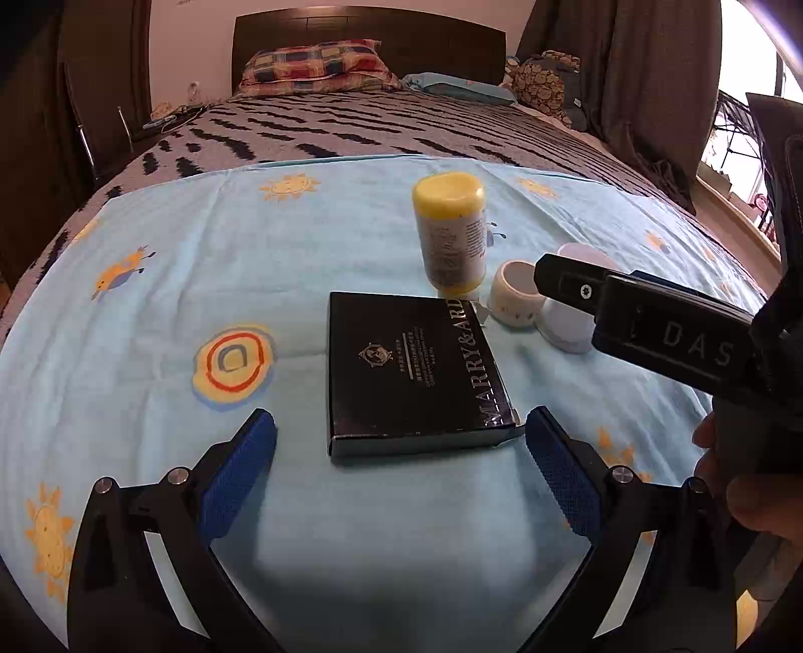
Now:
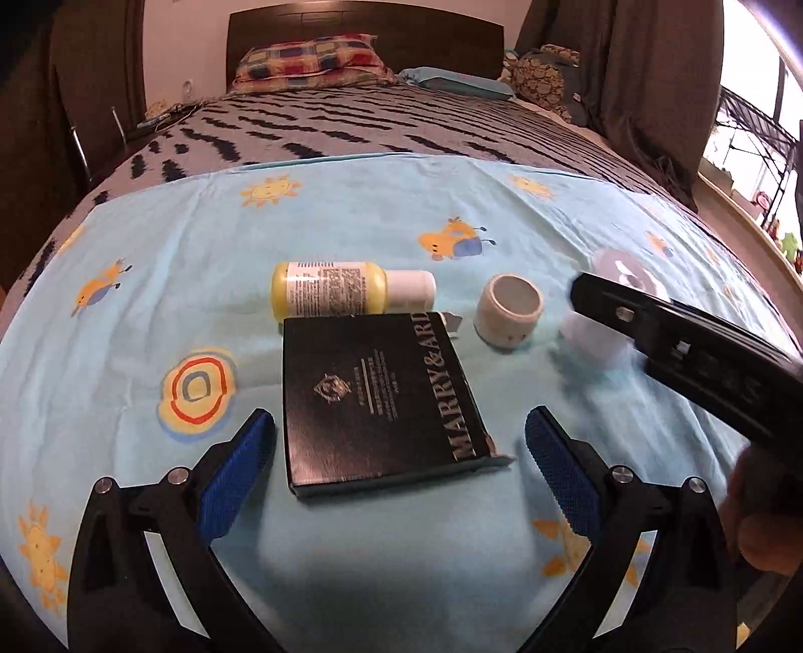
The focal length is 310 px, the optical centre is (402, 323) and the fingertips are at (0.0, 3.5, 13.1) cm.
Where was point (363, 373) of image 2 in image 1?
[403, 345]
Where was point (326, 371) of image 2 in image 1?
[370, 340]
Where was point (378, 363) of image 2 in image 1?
[417, 338]
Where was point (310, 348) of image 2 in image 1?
[355, 319]
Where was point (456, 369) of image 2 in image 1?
[486, 351]
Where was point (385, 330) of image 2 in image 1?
[423, 310]
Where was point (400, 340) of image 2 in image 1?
[436, 320]
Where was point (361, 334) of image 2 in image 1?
[401, 311]
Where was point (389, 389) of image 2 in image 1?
[427, 361]
